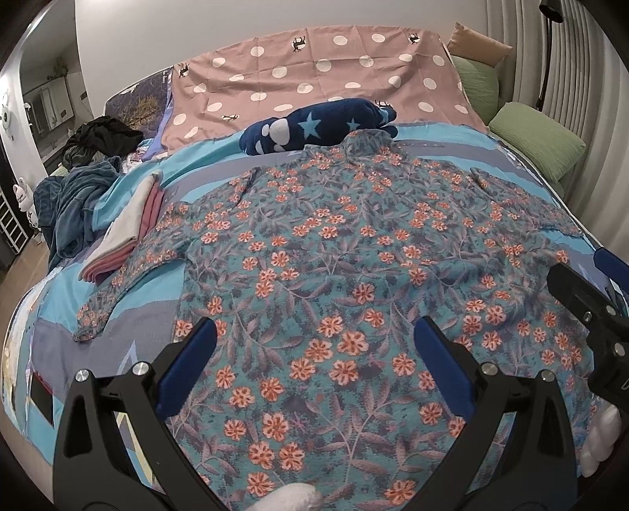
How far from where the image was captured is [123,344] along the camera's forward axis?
19.9cm

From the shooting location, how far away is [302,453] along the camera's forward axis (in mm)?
114

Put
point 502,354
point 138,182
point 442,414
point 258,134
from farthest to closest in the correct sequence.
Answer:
1. point 138,182
2. point 258,134
3. point 502,354
4. point 442,414

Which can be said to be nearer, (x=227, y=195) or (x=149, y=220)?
(x=227, y=195)

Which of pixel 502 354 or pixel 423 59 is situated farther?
pixel 423 59

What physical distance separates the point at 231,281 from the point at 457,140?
0.741 metres

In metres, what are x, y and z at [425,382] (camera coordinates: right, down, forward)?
(0.081, 0.096, 0.141)

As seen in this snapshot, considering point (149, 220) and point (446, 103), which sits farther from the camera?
point (446, 103)

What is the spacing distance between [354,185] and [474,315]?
0.786ft

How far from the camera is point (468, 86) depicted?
84.6 cm

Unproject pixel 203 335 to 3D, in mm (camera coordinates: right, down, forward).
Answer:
(-48, 38, 94)

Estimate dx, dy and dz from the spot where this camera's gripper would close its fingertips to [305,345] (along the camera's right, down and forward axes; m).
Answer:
(-0.006, 0.039, 0.045)

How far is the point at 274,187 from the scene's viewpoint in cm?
35.1

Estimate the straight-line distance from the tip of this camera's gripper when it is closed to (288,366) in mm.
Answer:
65

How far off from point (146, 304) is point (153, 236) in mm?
156

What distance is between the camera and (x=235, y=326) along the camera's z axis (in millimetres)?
192

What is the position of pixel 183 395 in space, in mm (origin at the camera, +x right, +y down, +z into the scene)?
(-48, 54, 68)

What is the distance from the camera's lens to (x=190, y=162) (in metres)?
0.611

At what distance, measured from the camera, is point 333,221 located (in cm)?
28.0

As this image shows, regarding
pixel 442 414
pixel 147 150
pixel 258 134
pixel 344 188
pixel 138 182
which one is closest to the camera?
pixel 442 414

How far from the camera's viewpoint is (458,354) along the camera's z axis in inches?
2.87

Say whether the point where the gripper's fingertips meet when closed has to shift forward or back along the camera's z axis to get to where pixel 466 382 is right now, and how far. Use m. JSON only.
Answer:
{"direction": "back", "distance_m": 0.072}

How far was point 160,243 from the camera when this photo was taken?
1.000 feet

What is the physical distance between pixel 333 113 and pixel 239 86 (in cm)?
75.0

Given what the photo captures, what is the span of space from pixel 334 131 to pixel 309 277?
1.073 feet

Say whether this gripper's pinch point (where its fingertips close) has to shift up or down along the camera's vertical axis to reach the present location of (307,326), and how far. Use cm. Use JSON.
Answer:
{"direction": "down", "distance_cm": 2.6}

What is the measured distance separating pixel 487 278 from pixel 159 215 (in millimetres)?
600
